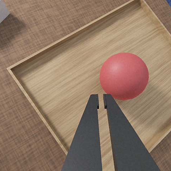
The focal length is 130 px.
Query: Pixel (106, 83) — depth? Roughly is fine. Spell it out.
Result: sixteen centimetres
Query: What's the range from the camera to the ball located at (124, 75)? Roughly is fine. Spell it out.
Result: fifteen centimetres
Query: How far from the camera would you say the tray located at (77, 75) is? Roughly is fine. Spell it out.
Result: twenty centimetres
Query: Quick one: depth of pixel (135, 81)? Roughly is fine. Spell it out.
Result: fifteen centimetres
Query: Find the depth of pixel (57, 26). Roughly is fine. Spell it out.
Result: twenty-two centimetres
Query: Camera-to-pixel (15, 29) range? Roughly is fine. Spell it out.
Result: twenty-one centimetres
